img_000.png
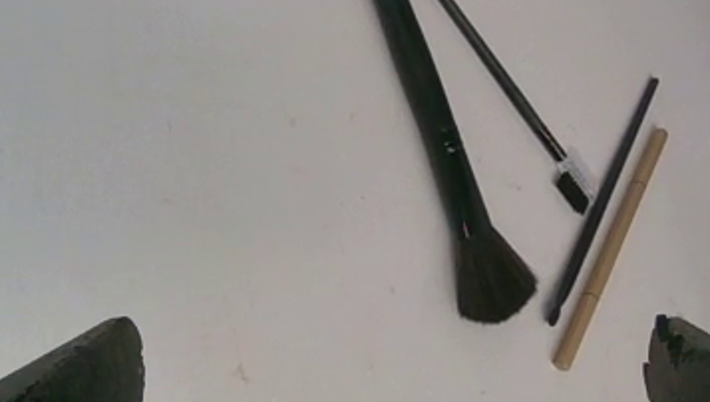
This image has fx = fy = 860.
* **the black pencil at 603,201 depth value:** 42.4 cm
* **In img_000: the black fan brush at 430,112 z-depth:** 35.2 cm
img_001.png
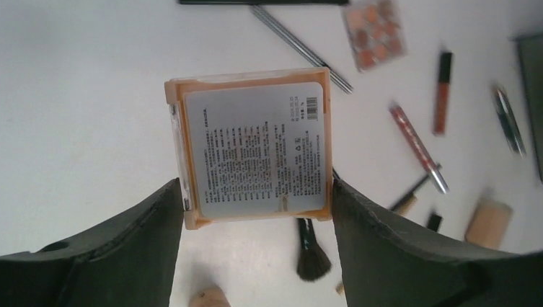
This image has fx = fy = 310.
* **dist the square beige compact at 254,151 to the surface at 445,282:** 8.4 cm
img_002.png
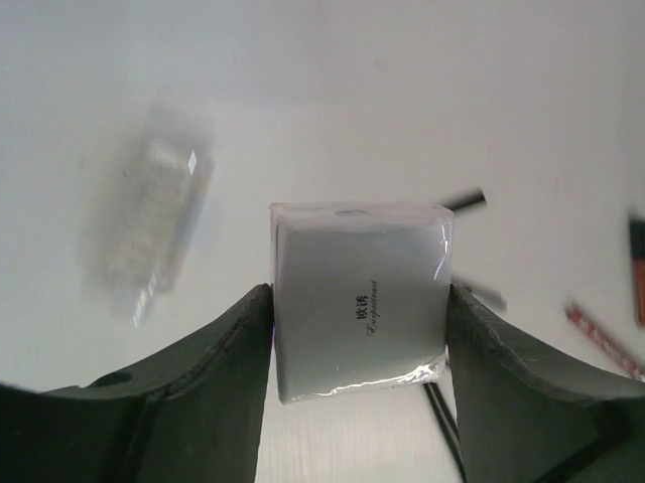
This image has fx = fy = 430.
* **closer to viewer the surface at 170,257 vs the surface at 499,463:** the surface at 499,463
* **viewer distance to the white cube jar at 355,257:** 11.4 cm
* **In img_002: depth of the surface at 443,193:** 34.4 cm
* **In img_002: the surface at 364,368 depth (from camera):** 12.2 cm
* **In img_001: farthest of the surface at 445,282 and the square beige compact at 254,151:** the square beige compact at 254,151
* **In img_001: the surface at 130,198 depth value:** 25.6 cm
